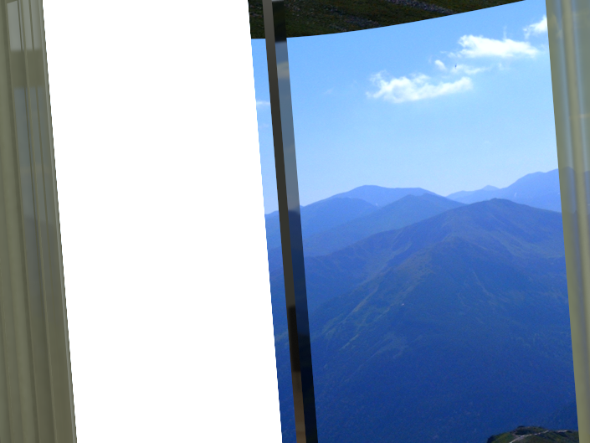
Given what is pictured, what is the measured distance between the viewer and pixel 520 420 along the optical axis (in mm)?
8522

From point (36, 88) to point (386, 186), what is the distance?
6.14 meters

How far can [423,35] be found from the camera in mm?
9011

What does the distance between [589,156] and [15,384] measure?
271 centimetres

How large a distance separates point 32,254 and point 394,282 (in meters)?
6.14

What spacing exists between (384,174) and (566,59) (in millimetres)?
6729

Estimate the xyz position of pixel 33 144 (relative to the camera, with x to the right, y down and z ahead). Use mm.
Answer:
(-1190, -349, 3387)

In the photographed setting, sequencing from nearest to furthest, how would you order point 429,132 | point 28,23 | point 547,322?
point 28,23
point 547,322
point 429,132

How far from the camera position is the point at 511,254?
8.59 meters

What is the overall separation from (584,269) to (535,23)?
6870mm

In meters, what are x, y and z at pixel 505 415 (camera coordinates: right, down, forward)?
(2.46, 2.27, 8.59)

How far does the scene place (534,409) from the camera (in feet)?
27.8

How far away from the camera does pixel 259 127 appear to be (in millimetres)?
9177

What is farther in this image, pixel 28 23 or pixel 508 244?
pixel 508 244

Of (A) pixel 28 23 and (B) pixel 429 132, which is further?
(B) pixel 429 132

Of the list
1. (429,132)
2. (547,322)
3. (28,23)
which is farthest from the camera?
(429,132)

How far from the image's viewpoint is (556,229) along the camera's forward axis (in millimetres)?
8395

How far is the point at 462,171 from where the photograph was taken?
8.82m

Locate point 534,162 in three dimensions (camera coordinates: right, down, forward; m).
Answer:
(2.73, -0.67, 8.51)

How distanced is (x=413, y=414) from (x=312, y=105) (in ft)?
13.1

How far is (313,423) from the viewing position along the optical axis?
3014mm

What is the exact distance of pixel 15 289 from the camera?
3460 mm
